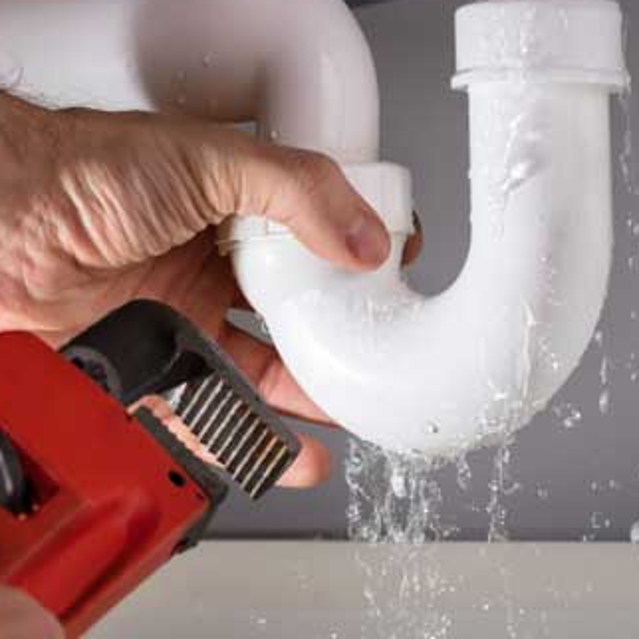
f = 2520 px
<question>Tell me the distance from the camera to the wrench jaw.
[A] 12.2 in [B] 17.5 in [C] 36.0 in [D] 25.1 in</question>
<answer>[D] 25.1 in</answer>
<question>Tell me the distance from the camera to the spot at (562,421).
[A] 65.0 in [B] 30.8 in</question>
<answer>[B] 30.8 in</answer>
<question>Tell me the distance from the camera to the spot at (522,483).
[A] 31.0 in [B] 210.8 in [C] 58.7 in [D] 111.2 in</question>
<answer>[A] 31.0 in</answer>
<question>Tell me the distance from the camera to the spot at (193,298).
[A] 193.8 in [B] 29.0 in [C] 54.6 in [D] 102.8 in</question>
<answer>[B] 29.0 in</answer>
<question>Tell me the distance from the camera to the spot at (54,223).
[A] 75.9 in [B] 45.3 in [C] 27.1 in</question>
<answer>[C] 27.1 in</answer>
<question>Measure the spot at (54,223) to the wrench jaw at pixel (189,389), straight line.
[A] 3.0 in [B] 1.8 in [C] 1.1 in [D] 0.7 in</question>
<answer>[A] 3.0 in</answer>
